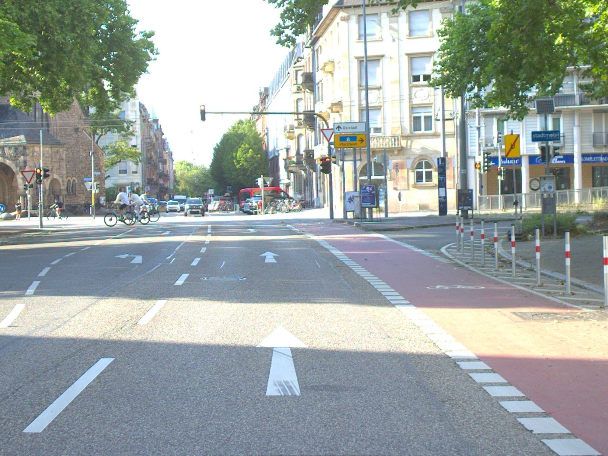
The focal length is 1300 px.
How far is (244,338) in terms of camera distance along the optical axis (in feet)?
43.6

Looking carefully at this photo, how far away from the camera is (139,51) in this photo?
63539 mm

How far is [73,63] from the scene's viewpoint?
199ft

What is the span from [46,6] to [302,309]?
37.2m

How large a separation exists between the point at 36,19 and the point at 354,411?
4431 cm

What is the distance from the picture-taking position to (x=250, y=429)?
8.23 metres

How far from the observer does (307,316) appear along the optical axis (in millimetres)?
15438

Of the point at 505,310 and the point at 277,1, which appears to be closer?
the point at 505,310

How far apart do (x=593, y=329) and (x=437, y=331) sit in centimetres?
169

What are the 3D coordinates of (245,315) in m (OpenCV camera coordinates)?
(-0.69, 1.04, 15.46)

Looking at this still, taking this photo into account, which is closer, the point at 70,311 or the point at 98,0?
the point at 70,311

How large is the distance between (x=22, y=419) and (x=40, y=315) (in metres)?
7.13

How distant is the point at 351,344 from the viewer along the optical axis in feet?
42.3

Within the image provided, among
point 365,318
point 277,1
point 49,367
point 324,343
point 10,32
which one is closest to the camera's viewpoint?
point 49,367

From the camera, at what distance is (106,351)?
39.5 ft

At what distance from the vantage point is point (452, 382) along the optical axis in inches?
405

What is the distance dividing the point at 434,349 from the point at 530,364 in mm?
1336

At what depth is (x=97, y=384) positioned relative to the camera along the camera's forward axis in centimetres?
1002

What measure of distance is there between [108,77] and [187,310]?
4883cm

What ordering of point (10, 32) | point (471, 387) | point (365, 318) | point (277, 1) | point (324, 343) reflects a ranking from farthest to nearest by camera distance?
point (10, 32)
point (277, 1)
point (365, 318)
point (324, 343)
point (471, 387)

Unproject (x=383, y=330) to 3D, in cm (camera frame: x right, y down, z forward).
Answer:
(85, 109, 1397)

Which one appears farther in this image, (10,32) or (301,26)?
(10,32)

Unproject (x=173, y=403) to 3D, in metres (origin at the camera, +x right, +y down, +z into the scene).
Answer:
(-0.92, 1.23, 9.19)
